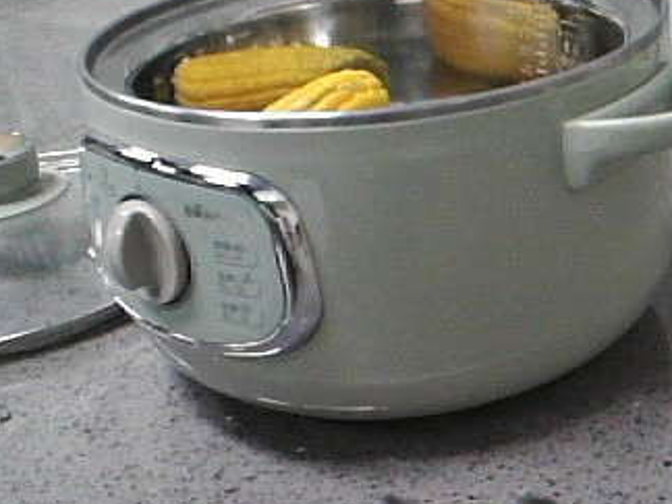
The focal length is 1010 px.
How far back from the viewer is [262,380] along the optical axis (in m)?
0.381

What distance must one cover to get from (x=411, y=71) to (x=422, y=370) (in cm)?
19.5

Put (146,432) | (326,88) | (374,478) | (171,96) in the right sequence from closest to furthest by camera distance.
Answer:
(374,478) < (146,432) < (171,96) < (326,88)

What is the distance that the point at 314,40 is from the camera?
51.1 cm

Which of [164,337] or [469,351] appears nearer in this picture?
[469,351]

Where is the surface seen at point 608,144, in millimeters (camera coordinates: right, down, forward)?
(89, -36, 327)

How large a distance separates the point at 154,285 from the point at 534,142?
146mm

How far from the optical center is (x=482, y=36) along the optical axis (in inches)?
18.90

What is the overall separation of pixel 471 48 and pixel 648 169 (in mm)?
147

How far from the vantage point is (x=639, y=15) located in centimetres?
39.8

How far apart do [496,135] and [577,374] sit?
130 millimetres

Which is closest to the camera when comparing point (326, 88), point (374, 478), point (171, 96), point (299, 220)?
point (299, 220)

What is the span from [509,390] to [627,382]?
6.0 centimetres

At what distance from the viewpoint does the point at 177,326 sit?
38.1 centimetres

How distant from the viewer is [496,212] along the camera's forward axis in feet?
1.113

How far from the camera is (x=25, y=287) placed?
1.772ft

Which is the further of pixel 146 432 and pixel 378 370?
pixel 146 432

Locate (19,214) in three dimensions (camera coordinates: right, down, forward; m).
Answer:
(-0.167, -0.019, 0.574)

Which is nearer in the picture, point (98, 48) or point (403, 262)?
point (403, 262)

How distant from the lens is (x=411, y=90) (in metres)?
0.507

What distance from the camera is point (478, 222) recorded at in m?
0.340

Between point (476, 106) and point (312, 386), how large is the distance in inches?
4.75

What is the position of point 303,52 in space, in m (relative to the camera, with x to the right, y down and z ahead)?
(-0.015, -0.098, 0.512)
